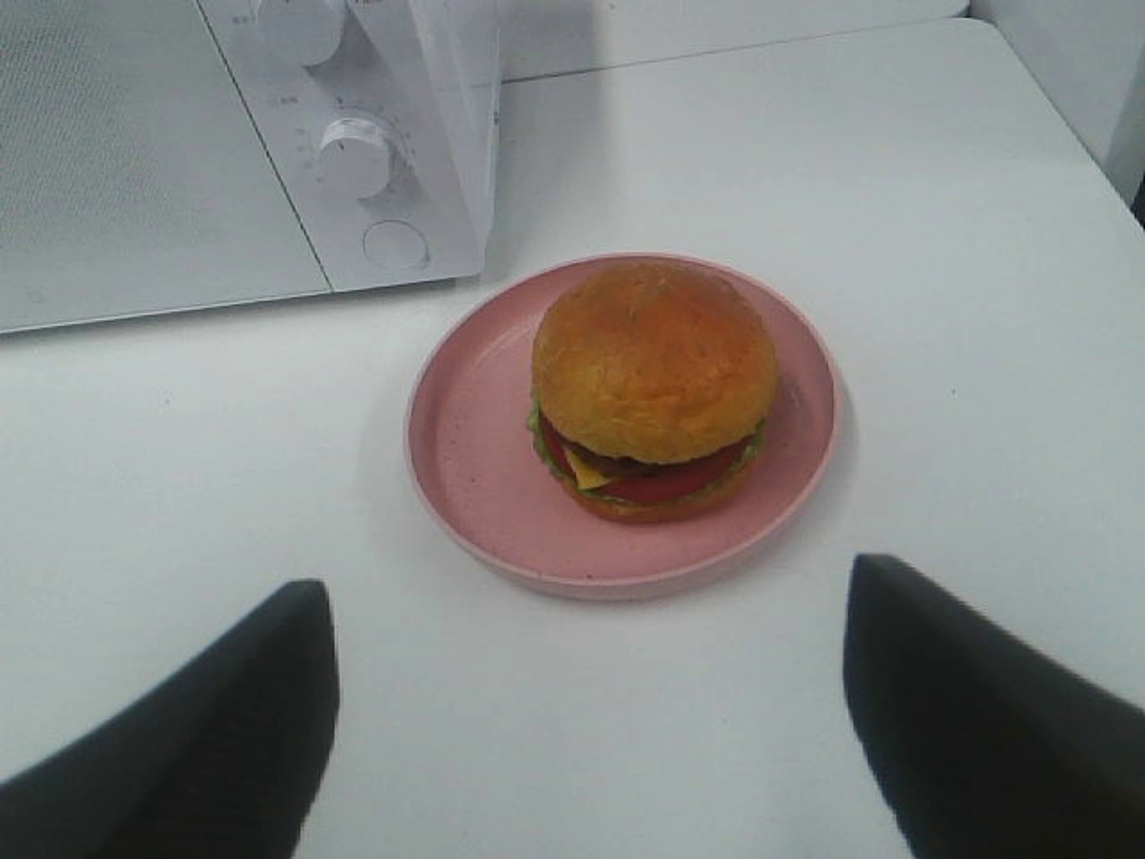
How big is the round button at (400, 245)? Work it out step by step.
Physical size ≈ 3.4 cm
Edges: (364, 245), (426, 245)
Apparent size = 426 - 364 = 62 px
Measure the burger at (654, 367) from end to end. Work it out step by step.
Physical size ≈ 11.3 cm
Edges: (650, 522), (657, 263)
Apparent size = sqrt((657 - 650)^2 + (522 - 263)^2) = 259 px
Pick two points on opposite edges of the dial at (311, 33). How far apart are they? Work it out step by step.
Physical size ≈ 3.4 cm
Edges: (262, 33), (342, 33)
Apparent size = 342 - 262 = 80 px
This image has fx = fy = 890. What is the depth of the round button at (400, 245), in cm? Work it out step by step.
Distance from the camera = focal length * physical size / apparent size = 890 * 3.4 / 62 = 48.8 cm
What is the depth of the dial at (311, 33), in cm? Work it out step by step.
Distance from the camera = focal length * physical size / apparent size = 890 * 3.4 / 80 = 37.8 cm
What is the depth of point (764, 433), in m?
0.42
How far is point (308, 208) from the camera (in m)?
0.48
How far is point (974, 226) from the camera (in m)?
0.52
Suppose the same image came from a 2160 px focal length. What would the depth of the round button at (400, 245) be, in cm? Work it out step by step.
Distance from the camera = focal length * physical size / apparent size = 2160 * 3.4 / 62 = 118.5 cm
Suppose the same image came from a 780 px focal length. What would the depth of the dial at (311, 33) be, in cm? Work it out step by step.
Distance from the camera = focal length * physical size / apparent size = 780 * 3.4 / 80 = 33.1 cm
